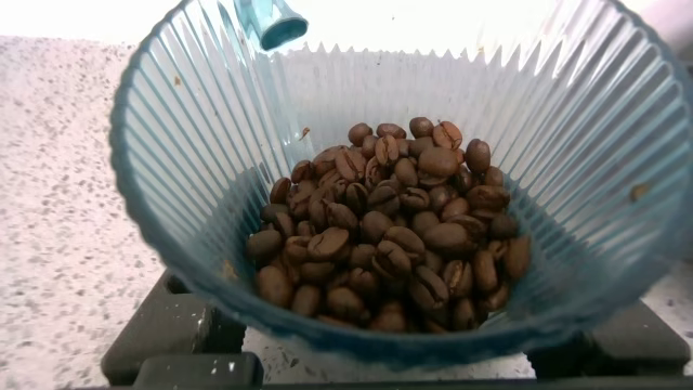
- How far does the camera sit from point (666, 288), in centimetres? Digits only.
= 15
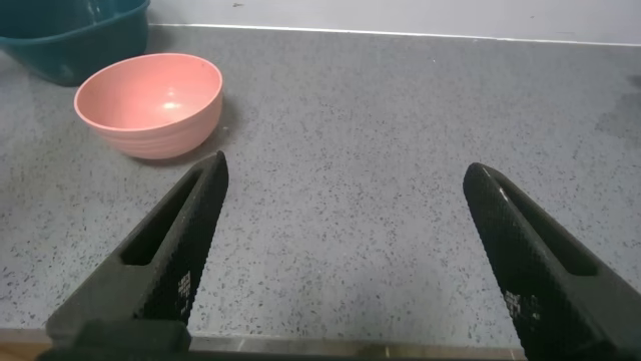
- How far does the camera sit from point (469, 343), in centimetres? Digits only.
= 25
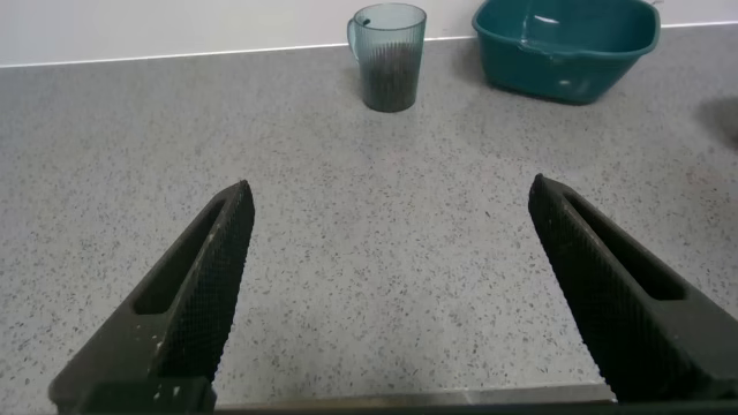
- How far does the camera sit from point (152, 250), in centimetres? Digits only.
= 34
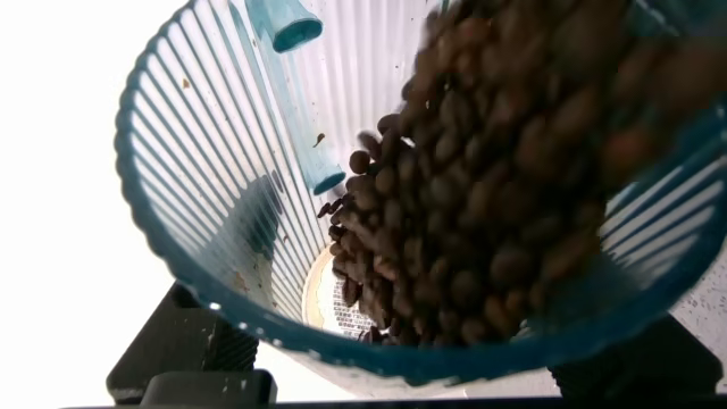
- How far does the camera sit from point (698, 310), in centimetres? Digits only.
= 22
